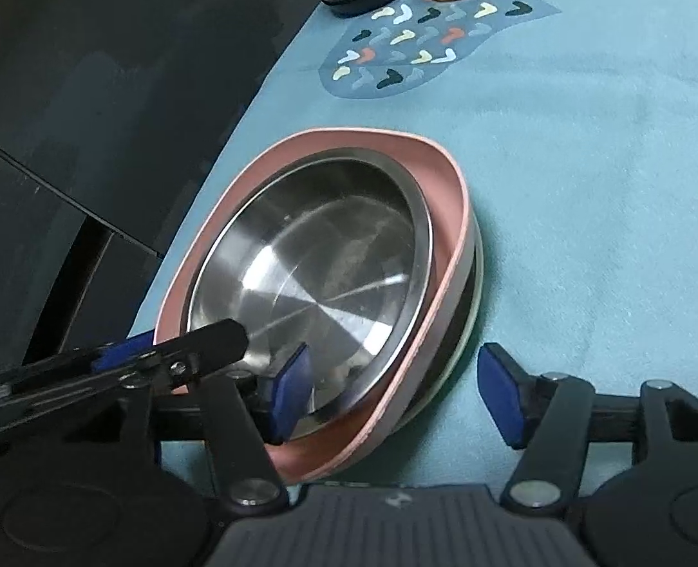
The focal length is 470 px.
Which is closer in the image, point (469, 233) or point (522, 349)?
point (469, 233)

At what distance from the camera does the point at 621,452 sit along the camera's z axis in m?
0.117

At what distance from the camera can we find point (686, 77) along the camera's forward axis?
155 millimetres

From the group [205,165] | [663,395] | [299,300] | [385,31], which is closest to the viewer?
[663,395]

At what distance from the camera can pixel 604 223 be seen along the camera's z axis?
0.521 feet

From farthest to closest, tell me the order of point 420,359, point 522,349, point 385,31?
point 385,31 → point 522,349 → point 420,359

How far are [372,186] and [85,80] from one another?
1.003ft

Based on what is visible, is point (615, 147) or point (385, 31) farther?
point (385, 31)

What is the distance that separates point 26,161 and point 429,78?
313mm

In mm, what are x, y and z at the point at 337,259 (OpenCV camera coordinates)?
(-4, -9, 186)

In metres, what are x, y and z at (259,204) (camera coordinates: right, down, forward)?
(-0.038, -0.033, 0.197)

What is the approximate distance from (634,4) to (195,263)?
0.252m

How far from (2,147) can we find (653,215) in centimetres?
41.8

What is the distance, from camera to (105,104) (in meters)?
0.350

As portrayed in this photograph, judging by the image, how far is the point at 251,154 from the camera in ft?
0.974

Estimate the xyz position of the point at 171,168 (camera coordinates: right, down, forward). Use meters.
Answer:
(-0.168, -0.104, 0.419)

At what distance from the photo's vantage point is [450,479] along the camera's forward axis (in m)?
0.156

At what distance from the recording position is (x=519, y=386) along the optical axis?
0.099 m

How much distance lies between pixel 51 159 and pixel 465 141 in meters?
0.323

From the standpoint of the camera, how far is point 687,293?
133mm

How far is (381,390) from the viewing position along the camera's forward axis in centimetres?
13.4

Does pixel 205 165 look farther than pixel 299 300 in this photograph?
Yes

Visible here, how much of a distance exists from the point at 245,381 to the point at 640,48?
21.5cm
